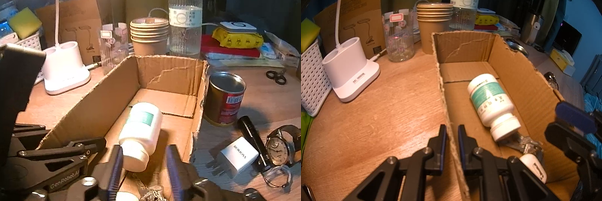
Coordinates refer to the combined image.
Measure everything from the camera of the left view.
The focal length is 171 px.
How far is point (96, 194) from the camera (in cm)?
7.1
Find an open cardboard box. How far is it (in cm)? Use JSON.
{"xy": [81, 107], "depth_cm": 18.3}
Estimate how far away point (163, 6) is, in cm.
41.0
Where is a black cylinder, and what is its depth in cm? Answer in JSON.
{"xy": [253, 139], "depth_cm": 18.8}
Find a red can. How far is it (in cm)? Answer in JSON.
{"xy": [225, 97], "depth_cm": 20.3}
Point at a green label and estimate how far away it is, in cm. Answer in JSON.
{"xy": [146, 117], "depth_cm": 19.5}
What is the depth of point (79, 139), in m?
0.184
